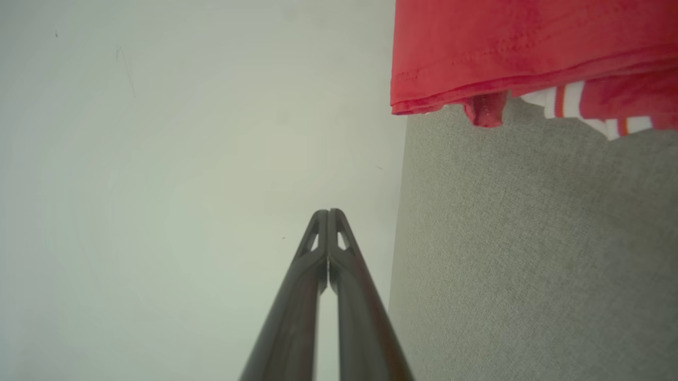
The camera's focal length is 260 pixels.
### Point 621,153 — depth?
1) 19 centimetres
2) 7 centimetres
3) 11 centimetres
3

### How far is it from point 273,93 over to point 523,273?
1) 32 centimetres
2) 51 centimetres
2

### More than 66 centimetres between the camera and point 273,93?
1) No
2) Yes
1

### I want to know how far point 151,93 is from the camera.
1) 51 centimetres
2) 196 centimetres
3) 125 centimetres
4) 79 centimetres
1

